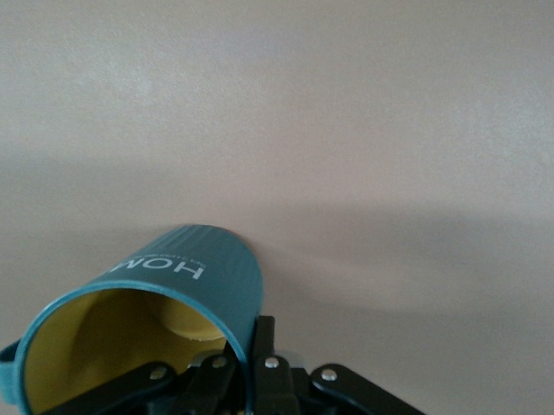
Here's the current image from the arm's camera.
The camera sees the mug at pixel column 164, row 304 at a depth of 19.6 cm.
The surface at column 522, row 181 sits 19.8 cm from the camera.
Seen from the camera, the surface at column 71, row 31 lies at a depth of 19.7 cm.
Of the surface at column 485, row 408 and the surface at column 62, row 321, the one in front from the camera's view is the surface at column 62, row 321.
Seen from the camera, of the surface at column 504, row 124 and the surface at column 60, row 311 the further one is the surface at column 504, row 124.
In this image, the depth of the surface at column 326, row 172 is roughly 20.2 cm.
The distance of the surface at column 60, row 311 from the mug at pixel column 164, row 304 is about 7.9 cm.
